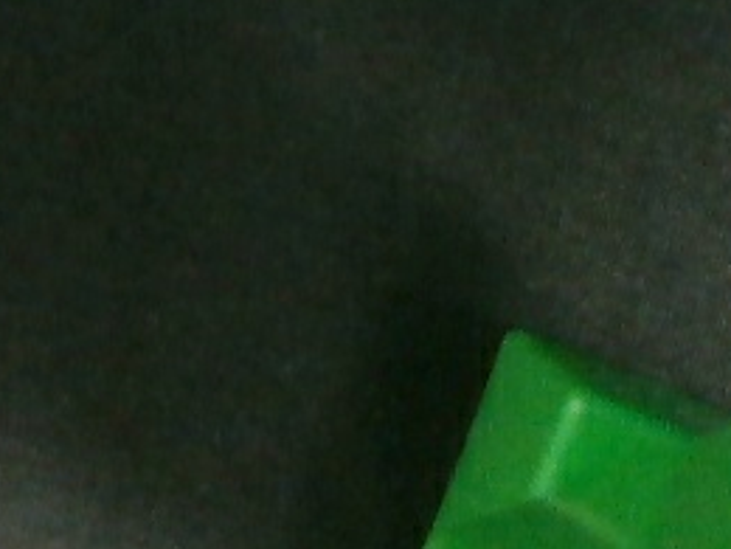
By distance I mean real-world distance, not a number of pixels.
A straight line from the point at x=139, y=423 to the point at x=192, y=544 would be 1.3 cm long.
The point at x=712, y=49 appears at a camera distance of 16.8 cm.
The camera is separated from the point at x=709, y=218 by 16.9 cm.
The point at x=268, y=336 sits 16.8 cm from the camera.
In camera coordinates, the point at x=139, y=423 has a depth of 16.8 cm.
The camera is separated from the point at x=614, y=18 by 16.7 cm.
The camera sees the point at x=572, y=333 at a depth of 17.0 cm.
